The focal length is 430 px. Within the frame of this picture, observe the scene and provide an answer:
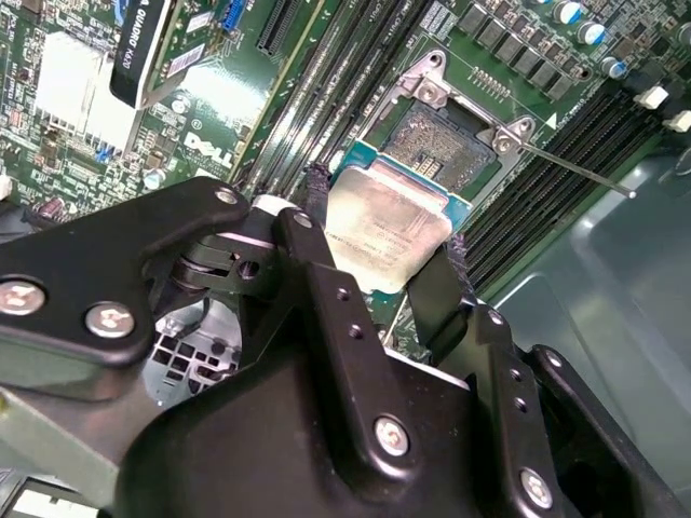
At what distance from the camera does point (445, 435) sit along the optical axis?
0.077 metres

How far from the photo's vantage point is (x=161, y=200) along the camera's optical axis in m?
0.091

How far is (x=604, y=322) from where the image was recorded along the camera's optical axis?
0.198 m

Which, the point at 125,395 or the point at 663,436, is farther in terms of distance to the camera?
the point at 663,436

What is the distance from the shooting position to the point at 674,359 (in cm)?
16.3

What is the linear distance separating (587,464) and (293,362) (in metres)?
0.069

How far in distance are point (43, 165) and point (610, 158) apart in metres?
0.299

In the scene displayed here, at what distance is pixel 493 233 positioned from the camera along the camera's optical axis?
0.797 ft

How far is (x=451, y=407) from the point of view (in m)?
0.085

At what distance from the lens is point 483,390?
89 millimetres

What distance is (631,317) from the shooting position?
0.613ft

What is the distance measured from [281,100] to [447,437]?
162 millimetres

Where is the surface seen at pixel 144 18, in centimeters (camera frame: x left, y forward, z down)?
(6.0, 12.6, -7.1)

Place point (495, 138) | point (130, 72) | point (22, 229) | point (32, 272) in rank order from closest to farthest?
point (32, 272) < point (130, 72) < point (495, 138) < point (22, 229)

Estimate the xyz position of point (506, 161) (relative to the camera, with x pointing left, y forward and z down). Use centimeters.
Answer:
(-8.3, 21.8, -4.9)

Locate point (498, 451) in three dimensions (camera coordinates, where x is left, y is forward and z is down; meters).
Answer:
(-0.026, 0.071, 0.033)

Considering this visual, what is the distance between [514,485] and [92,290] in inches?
2.76

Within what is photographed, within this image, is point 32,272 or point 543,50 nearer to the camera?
point 32,272

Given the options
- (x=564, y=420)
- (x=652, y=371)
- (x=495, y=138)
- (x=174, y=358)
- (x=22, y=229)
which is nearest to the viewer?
(x=564, y=420)

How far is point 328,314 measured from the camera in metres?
0.078

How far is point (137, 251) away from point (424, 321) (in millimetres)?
94

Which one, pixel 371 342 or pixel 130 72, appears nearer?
pixel 371 342

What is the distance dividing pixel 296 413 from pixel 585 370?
177 millimetres
